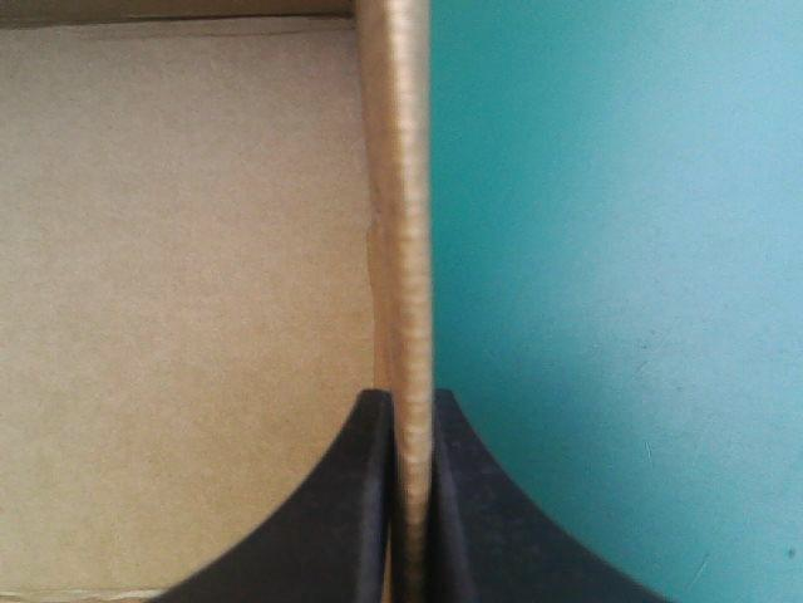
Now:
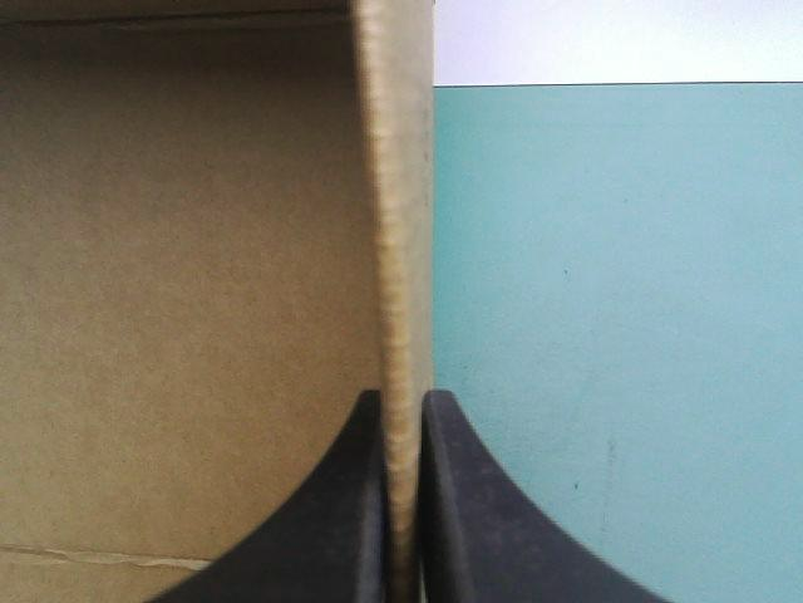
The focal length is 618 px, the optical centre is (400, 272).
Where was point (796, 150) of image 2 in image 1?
out of view
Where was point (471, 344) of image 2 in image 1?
[648, 309]
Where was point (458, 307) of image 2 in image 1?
[637, 251]
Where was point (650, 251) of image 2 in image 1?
out of view
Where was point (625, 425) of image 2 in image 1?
out of view
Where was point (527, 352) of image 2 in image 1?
[736, 335]
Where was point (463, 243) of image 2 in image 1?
[659, 155]
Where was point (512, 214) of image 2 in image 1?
[745, 115]
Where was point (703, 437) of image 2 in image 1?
out of view
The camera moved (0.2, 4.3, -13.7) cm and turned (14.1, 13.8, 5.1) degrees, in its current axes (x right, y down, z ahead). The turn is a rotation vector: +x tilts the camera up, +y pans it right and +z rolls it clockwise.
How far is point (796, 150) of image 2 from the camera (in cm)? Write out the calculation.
Match in image 1: out of view, so can't triangulate
Depth by eye ≈ 52.4 cm
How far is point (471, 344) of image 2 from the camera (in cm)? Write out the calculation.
Match in image 1: (648, 309)
Lens distortion: small
With the camera's turn undone = (648, 309) rotated by (-14.1, -13.8, -5.1) degrees = (502, 444)
Disparity in y = 444 − 344 = 100 px
Pixels from centre = 444 − 272 = 172 px
Depth = (focal length × move down − pixels from centre × move ahead) / disparity = (618 × 4.3 − 172 × (-13.7)) / 100 = (2657.4 − (-2356.4)) / 100 = 5013.8 / 100 = 50.1 cm
